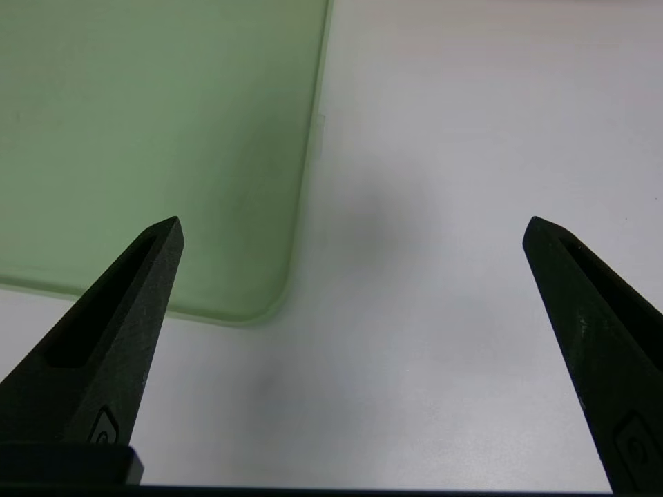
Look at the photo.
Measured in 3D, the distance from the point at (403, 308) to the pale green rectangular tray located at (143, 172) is 0.19 meters.
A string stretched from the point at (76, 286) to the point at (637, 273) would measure 0.35 meters.
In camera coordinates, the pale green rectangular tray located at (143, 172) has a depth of 0.30 meters.
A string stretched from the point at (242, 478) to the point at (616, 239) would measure 0.26 meters.
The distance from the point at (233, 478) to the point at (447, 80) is 0.28 meters.
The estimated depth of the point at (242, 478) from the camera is 0.27 meters.
